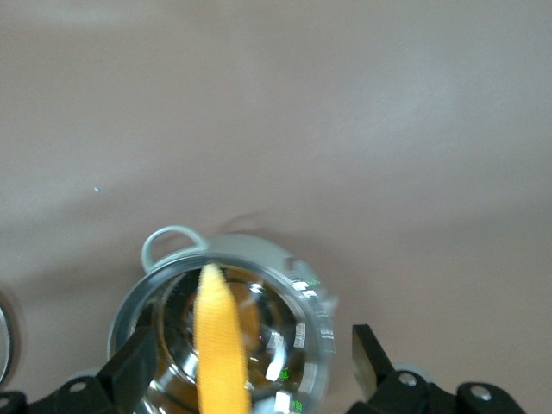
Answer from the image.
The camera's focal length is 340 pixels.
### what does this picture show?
a yellow corn cob over a shiny metal pot on a plain pale surface, with black gripper fingers at the bottom edge.

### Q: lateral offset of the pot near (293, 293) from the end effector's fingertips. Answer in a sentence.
Measured sideways from the fingers, the position of the pot near (293, 293) is 2.8 cm right.

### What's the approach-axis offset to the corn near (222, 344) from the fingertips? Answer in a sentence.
Projected onto the approach axis, the distance from the fingertips to the corn near (222, 344) comes to 13.5 cm.

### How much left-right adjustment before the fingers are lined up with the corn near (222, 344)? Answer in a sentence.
To be in line with the corn near (222, 344), the fingertips should slide 4.0 cm left.

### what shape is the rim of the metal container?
the rim is round.

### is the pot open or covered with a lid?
open, no lid on it

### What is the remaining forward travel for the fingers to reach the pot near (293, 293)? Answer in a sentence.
Along the gripper's pointing direction, the pot near (293, 293) lies ahead of the fingertips by 17.4 cm.

